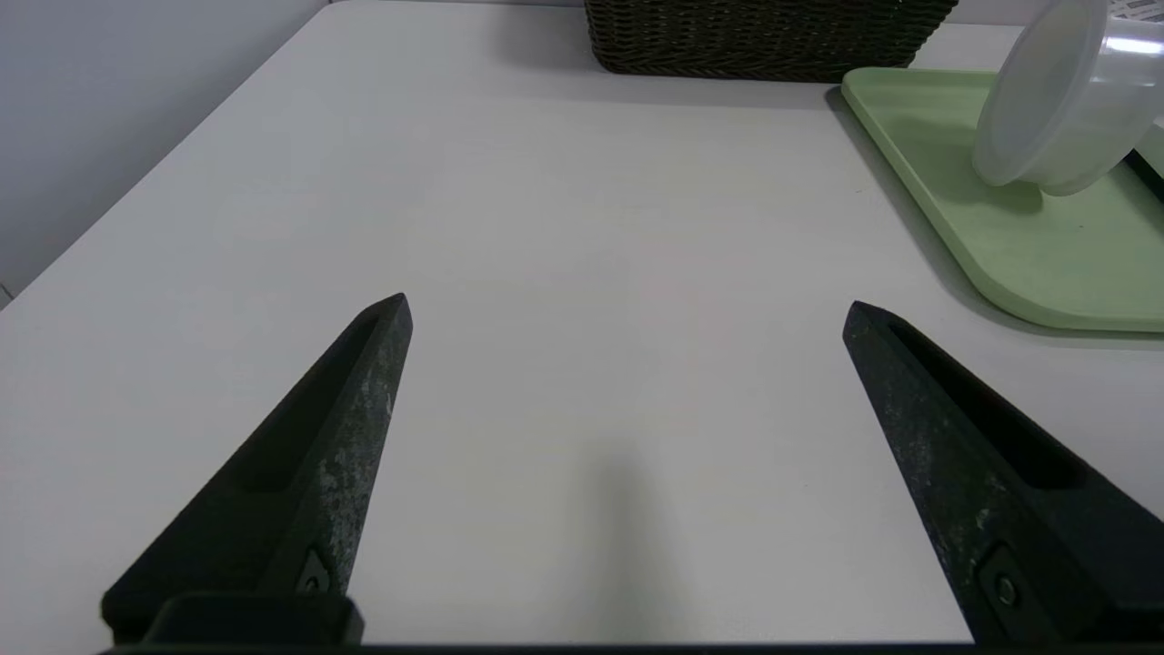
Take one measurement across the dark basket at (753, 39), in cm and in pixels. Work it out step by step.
True size ≈ 23.5 cm
Edge pixels: (591, 40), (925, 40)
Apparent size = 925 - 591 = 334 px
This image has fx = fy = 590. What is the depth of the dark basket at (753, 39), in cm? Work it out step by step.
Distance = focal length · true size / apparent size = 590 · 23.5 / 334 = 41.5 cm
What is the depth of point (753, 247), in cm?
28.8
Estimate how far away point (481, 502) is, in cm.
18.7
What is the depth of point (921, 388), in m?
0.095
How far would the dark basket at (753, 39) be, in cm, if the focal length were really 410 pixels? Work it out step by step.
Distance = focal length · true size / apparent size = 410 · 23.5 / 334 = 28.8 cm
